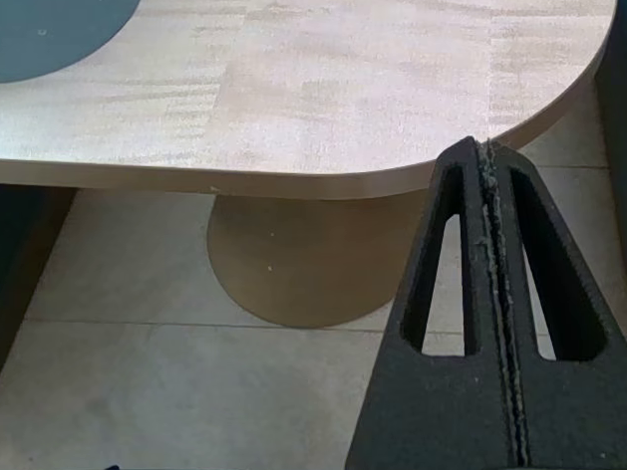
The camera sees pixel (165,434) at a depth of 96.8 cm.
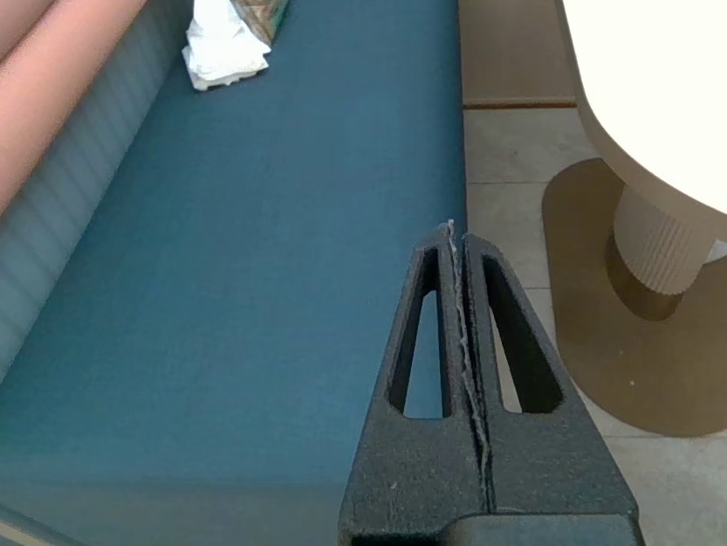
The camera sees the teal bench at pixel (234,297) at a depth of 63.2 cm.
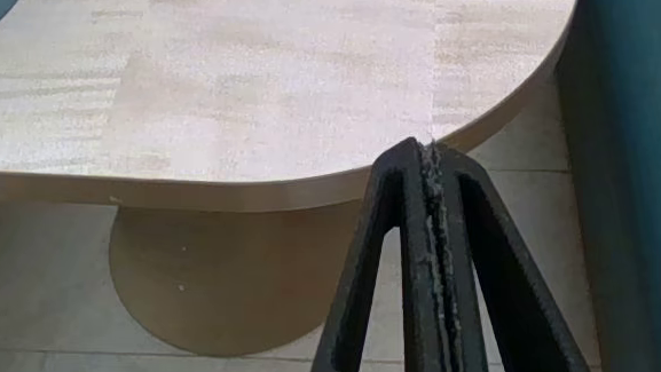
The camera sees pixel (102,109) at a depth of 30.5 cm.
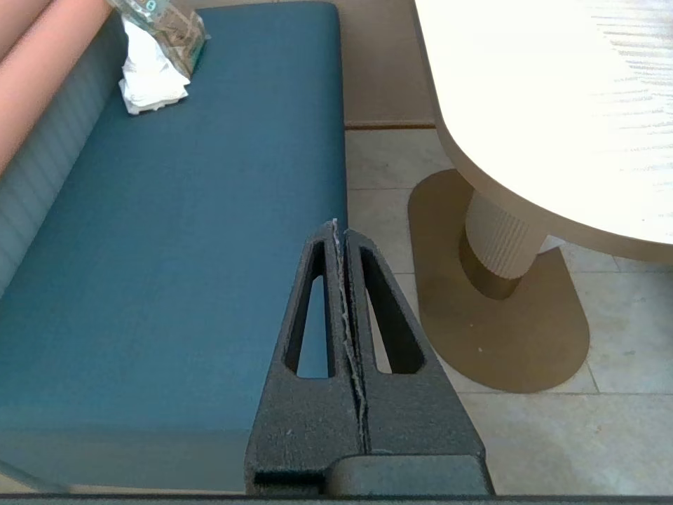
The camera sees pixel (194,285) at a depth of 59.6 cm.
